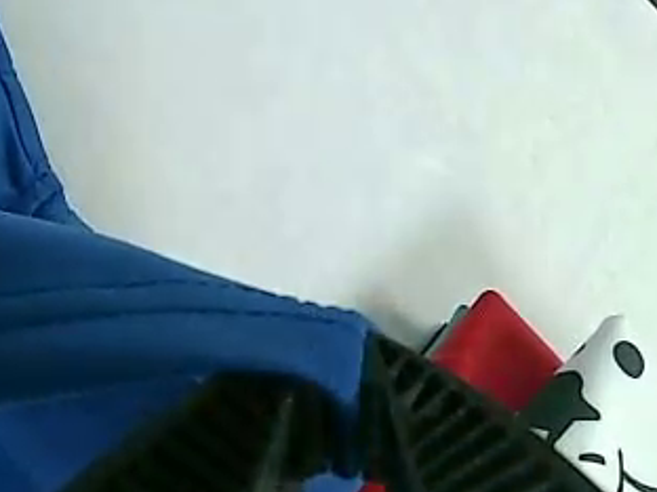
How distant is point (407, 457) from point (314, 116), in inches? 9.2in
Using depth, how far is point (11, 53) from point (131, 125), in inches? 1.6in
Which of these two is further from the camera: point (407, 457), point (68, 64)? point (68, 64)
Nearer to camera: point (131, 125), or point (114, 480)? point (114, 480)
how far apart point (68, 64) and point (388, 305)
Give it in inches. 5.1in
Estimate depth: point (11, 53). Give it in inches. 11.5in
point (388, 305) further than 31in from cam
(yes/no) no
